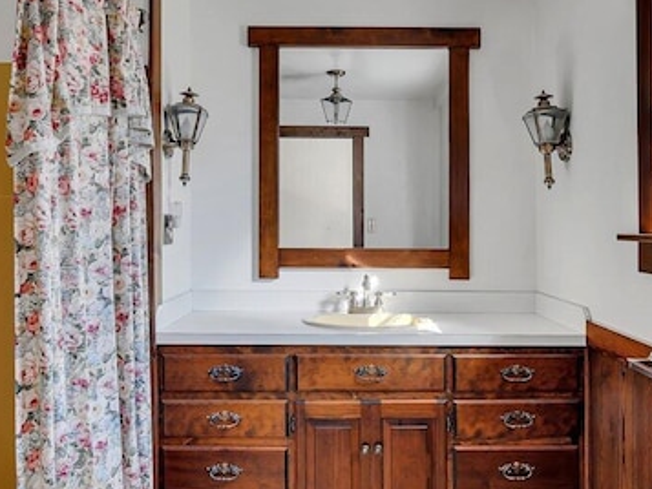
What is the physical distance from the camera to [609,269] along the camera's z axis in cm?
222

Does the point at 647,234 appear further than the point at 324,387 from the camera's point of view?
No

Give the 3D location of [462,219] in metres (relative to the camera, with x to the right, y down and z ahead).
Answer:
(0.65, -0.12, 3.10)

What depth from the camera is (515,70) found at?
121 inches

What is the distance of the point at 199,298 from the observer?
3154mm

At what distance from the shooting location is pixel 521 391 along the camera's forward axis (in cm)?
250

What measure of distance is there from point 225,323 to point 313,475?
0.69 metres

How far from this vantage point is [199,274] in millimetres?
3150

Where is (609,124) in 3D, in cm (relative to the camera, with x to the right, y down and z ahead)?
(97, -41, 218)

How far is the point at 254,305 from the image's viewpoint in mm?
3158

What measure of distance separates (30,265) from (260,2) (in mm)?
1879

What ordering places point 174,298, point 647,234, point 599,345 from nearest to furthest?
point 647,234
point 599,345
point 174,298

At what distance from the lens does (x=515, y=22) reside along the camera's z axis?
3.05 meters

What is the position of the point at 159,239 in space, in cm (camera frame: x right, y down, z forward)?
(-65, -2, 261)

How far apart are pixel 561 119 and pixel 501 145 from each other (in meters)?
0.54

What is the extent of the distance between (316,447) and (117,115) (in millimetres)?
1413

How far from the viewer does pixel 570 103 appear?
2.57m

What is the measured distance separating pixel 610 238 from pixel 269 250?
1544 millimetres

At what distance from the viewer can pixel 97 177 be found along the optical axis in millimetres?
1997

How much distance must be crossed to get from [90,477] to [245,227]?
1.42m

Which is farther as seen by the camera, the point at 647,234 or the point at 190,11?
the point at 190,11

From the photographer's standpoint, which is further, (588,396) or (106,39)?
(588,396)

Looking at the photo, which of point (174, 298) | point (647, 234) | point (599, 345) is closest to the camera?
point (647, 234)
